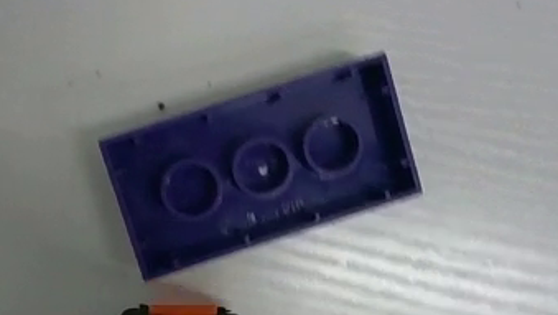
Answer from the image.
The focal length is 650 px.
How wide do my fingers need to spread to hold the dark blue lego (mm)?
about 31 mm
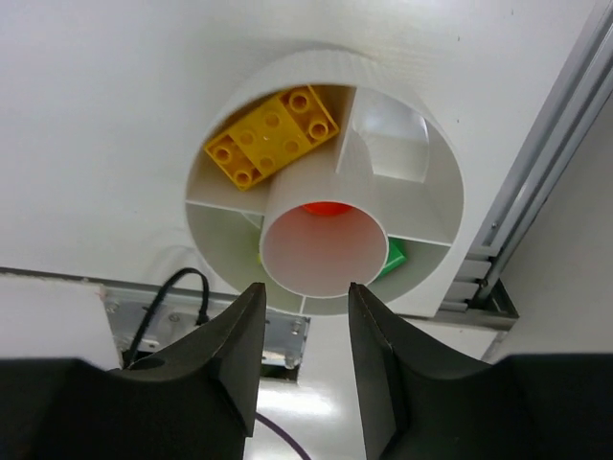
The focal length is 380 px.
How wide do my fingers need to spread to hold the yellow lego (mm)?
about 31 mm
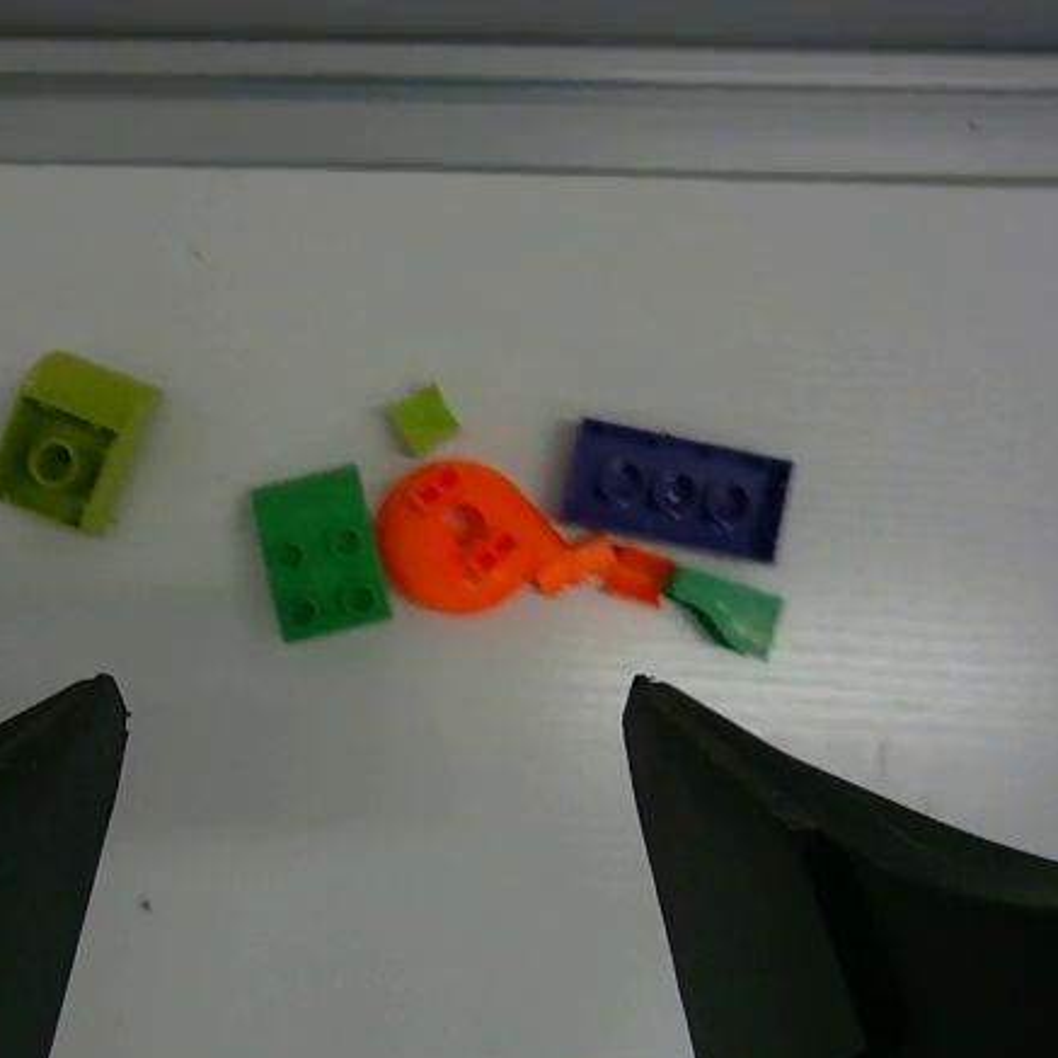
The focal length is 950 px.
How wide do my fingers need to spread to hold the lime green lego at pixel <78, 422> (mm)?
about 35 mm
